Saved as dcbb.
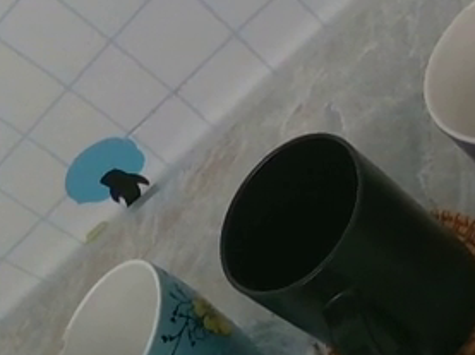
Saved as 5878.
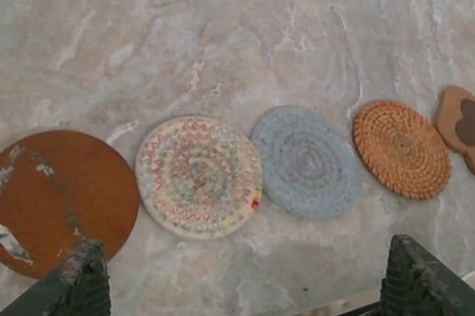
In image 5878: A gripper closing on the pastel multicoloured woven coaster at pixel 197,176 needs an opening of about 101 mm.
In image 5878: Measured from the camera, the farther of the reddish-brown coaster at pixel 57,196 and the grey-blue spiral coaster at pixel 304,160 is the grey-blue spiral coaster.
